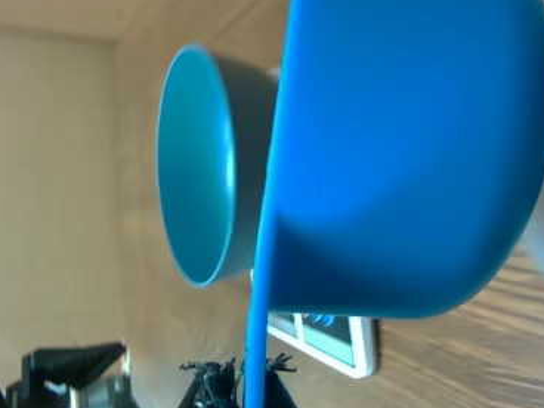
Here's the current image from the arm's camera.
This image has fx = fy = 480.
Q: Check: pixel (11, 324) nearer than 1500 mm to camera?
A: yes
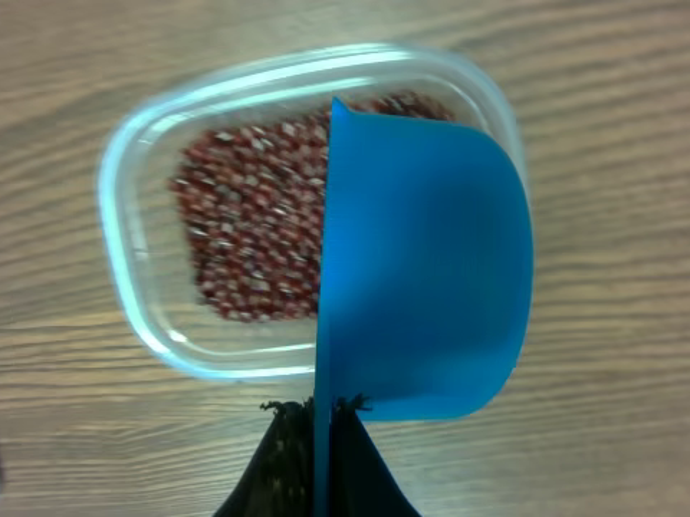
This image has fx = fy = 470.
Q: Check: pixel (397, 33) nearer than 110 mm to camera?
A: no
